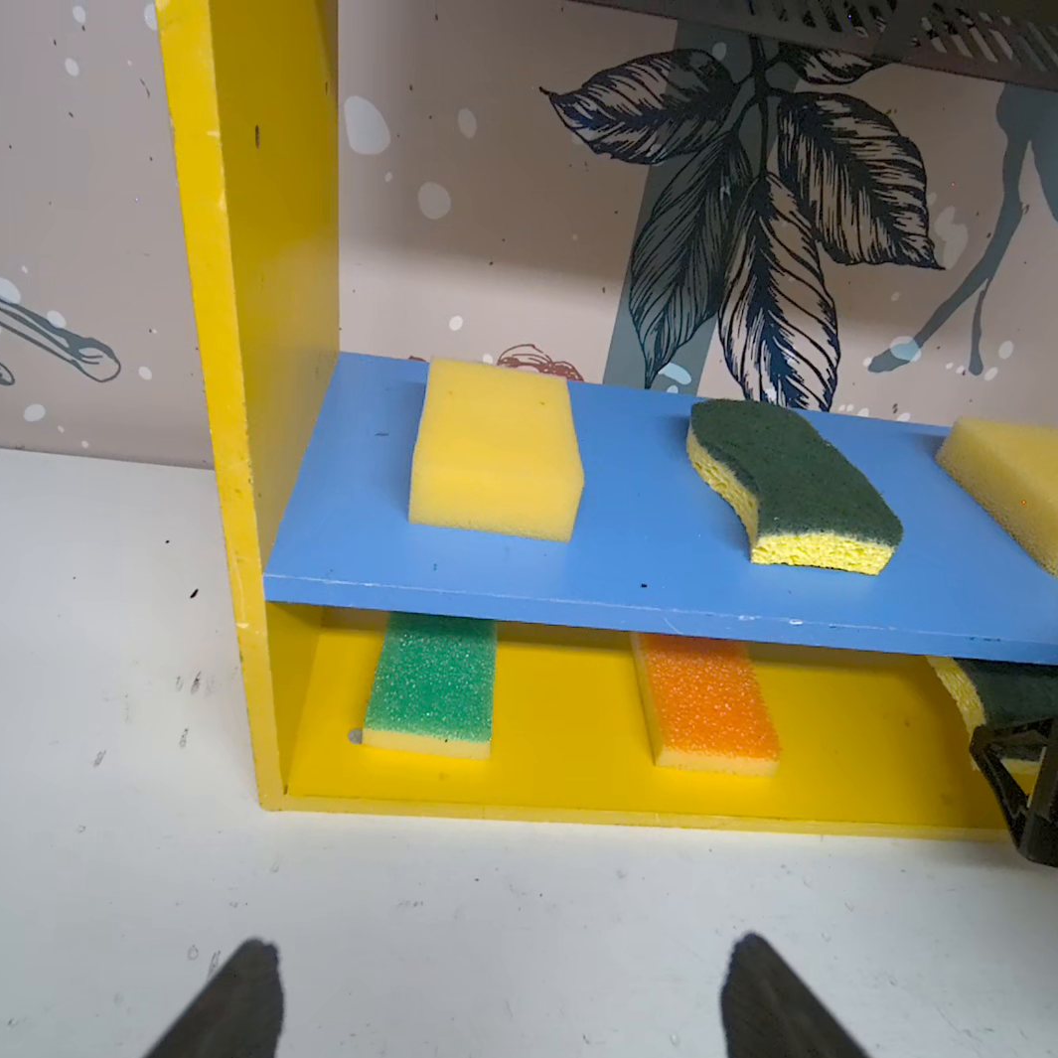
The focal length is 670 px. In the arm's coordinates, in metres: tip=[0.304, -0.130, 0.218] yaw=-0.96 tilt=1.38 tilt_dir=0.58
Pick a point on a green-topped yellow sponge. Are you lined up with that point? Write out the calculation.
Green-topped yellow sponge: at (437, 693)
Spot straight below the gripper: below the image
Gap right in the image: about -0.003 m
Gap up in the image: about 0.211 m
Image right, in the arm's axes = (cos(yaw), sin(yaw)) = (cos(-0.96), sin(-0.96)) = (0.574, -0.819)
Image up, in the arm's axes = (-sin(yaw), cos(yaw)) = (0.819, 0.574)
Move = gap right * image right + gap up * image up = -0.003 * (0.574, -0.819) + 0.211 * (0.819, 0.574) = (0.171, 0.124) m
Target = tip + move = (0.304, -0.130) + (0.171, 0.124) = (0.475, -0.006) m
Length of the move = sqrt(0.171^2 + 0.124^2) = 0.211 m
Lined up (within 0.02 m)? 0.211 >= 0.02, so no
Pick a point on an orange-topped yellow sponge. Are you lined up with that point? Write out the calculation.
Orange-topped yellow sponge: at (708, 698)
Spot straight below the gripper: below the image
Gap right in the image: about 0.154 m
Gap up in the image: about 0.225 m
Image right, in the arm's axes = (cos(yaw), sin(yaw)) = (cos(-0.96), sin(-0.96)) = (0.574, -0.819)
Image up, in the arm's axes = (-sin(yaw), cos(yaw)) = (0.819, 0.574)
Move = gap right * image right + gap up * image up = 0.154 * (0.574, -0.819) + 0.225 * (0.819, 0.574) = (0.273, 0.003) m
Target = tip + move = (0.304, -0.130) + (0.273, 0.003) = (0.577, -0.127) m
Length of the move = sqrt(0.273^2 + 0.003^2) = 0.273 m
Lined up (within 0.02 m)? 0.273 >= 0.02, so no
